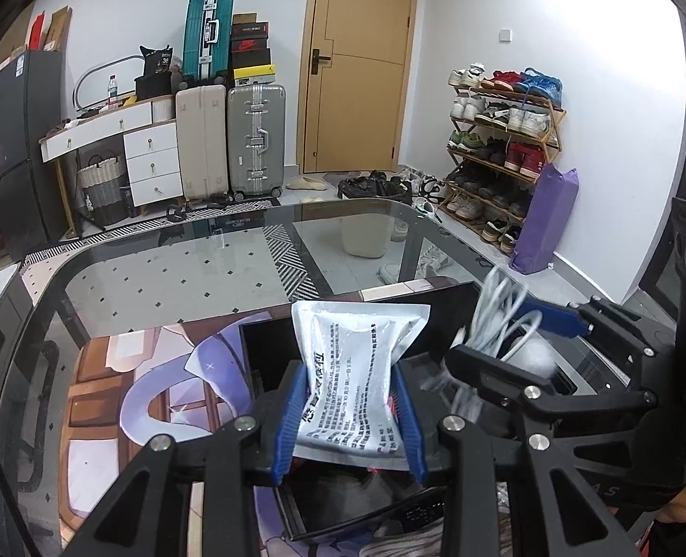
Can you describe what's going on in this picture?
A black gripper with blue pads holds a white and silver packet over a black box on a glass table, in a room with suitcases, a wooden door and a rack full of shoes.

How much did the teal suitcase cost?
Can't tell from the photo.

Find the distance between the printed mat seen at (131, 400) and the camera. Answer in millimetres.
172 millimetres

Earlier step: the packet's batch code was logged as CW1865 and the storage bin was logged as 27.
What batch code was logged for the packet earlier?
The batch code logged was CW1865.

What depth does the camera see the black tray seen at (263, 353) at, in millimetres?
170 millimetres

